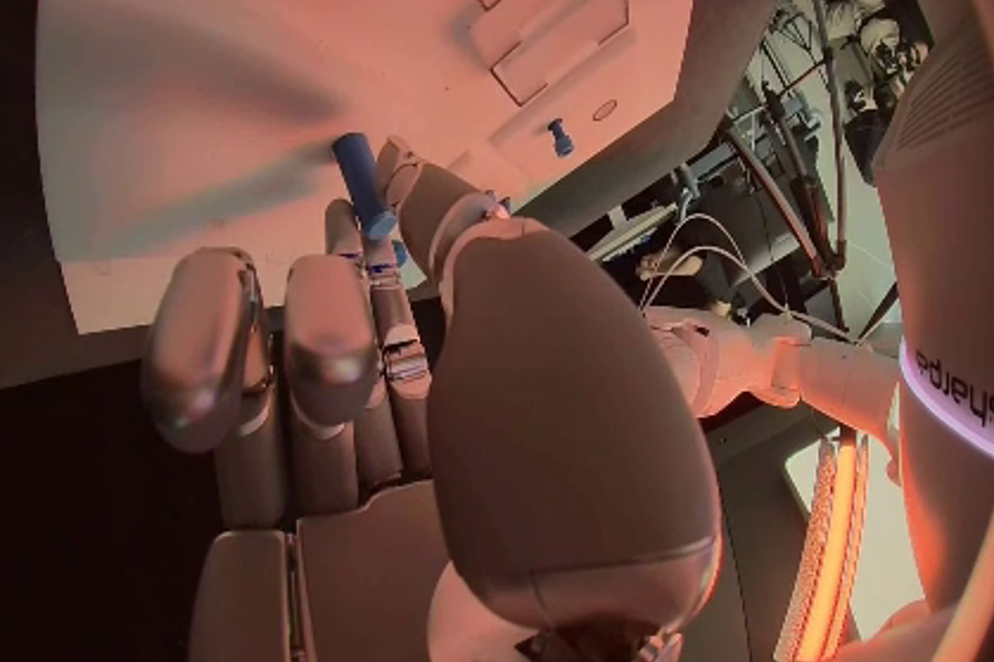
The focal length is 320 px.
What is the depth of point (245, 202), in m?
0.142
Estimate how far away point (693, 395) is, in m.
0.292
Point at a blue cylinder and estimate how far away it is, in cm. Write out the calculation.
Pixel: (354, 155)
Edge pixels: (346, 134), (383, 237)
Size in the image = √((383 - 346)² + (237 - 134)²) = 109 px
True size ≈ 4.3 cm
Depth = focal length · true size / size in the image = 320 · 4.3 / 109 = 12.6 cm
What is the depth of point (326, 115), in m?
0.126
